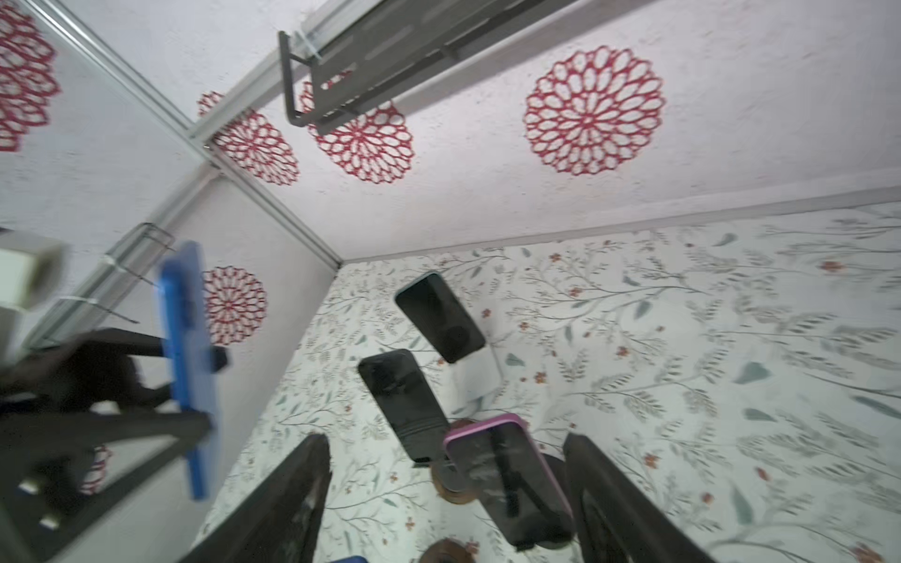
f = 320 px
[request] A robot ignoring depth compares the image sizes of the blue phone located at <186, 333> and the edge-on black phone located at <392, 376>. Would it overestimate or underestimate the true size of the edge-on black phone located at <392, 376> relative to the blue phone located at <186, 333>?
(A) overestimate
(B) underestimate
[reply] B
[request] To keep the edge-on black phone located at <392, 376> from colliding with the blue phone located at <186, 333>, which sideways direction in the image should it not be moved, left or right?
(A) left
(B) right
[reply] A
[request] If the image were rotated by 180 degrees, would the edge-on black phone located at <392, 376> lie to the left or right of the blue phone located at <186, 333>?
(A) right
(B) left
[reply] B
